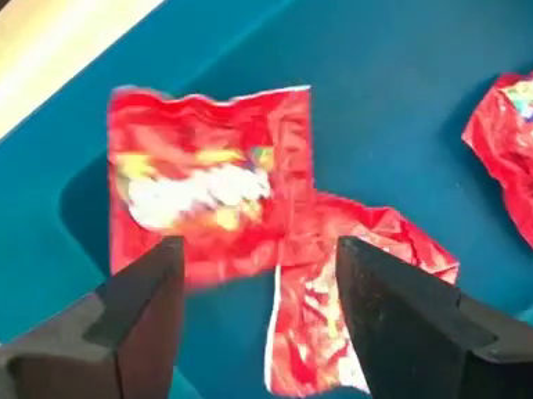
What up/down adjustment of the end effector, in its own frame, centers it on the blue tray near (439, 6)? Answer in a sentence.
The gripper's vertical error to the blue tray near (439, 6), expressed in its own frame, is 5.8 cm up.
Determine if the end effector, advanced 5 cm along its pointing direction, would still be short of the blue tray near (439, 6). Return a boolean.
true
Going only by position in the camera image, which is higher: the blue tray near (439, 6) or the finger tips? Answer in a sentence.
In the camera image, the blue tray near (439, 6) appears higher than the finger tips.
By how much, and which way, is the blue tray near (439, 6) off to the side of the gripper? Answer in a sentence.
The sideways correction needed to align the end effector with the blue tray near (439, 6) is 7.8 cm right.
